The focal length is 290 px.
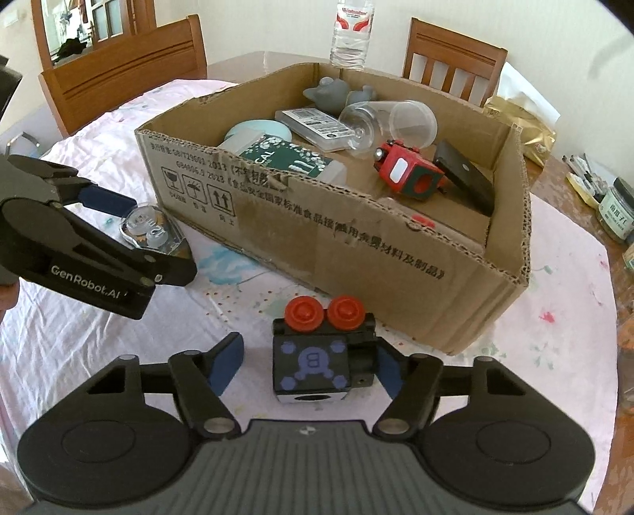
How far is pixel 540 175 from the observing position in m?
0.318

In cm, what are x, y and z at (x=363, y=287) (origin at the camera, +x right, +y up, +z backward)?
(2.9, -0.8, -15.0)

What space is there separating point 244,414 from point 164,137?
6.63 inches

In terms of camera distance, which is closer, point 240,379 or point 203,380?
point 203,380

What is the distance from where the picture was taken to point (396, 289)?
138 mm

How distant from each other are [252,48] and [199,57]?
95.6 centimetres

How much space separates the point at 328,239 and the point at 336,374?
2.48 inches

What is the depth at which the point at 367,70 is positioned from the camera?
1.700ft

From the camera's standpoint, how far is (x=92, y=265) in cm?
9.6

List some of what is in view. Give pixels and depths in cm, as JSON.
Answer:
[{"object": "toy", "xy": [321, 353], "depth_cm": 12.2}, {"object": "chairs", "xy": [127, 67], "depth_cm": 41.9}]

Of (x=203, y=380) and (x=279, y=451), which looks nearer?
(x=279, y=451)

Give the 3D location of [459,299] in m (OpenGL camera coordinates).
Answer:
(0.067, -0.012, -0.119)

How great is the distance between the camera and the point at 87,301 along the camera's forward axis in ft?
0.327

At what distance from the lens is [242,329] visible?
0.167 metres

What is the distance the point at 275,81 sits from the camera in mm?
260

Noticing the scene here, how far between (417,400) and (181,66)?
738 mm

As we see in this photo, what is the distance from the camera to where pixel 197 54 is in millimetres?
507
